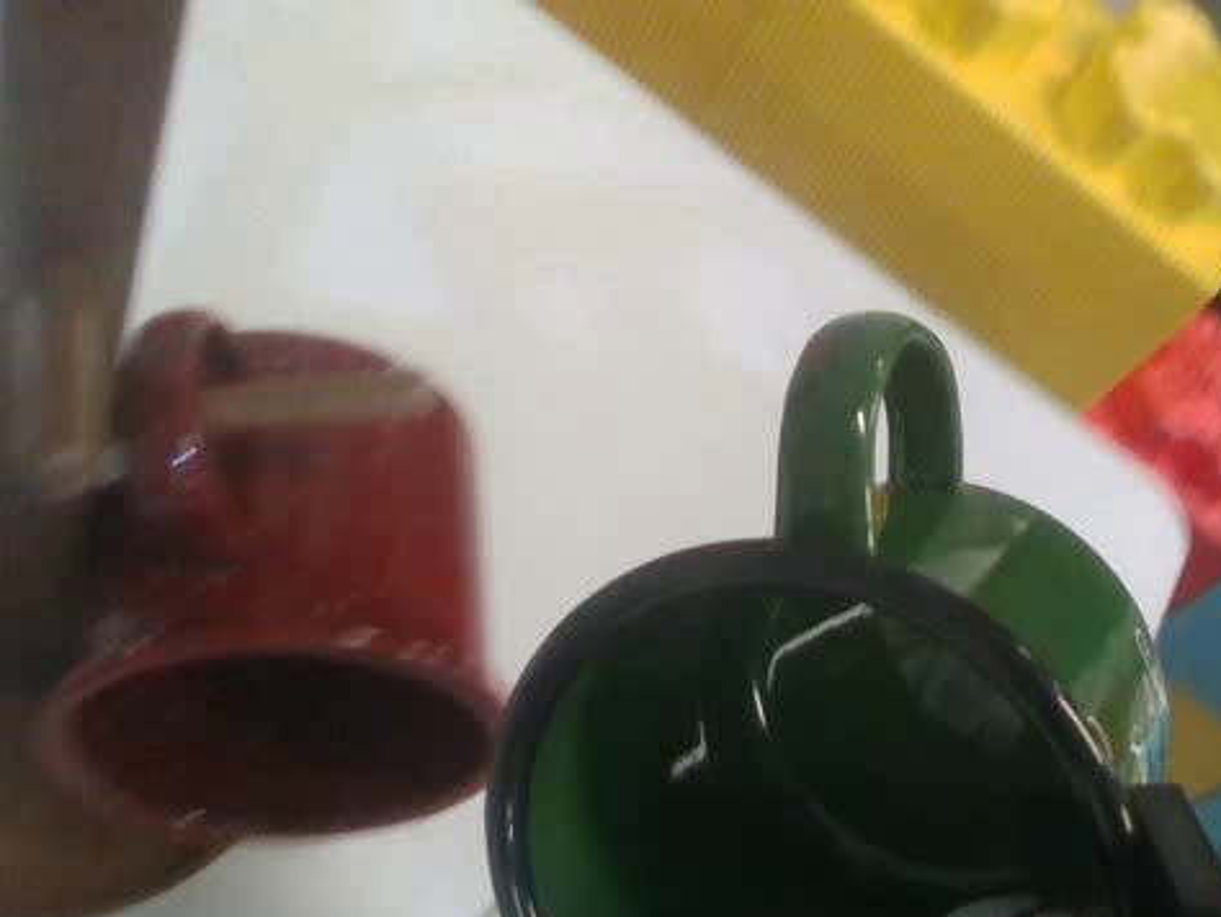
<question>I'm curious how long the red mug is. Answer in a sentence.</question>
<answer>The true length of the red mug, not its pixel size, is 118 mm.</answer>
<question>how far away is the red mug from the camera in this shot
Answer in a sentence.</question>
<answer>From where the picture was taken, the red mug is about 312 mm away.</answer>
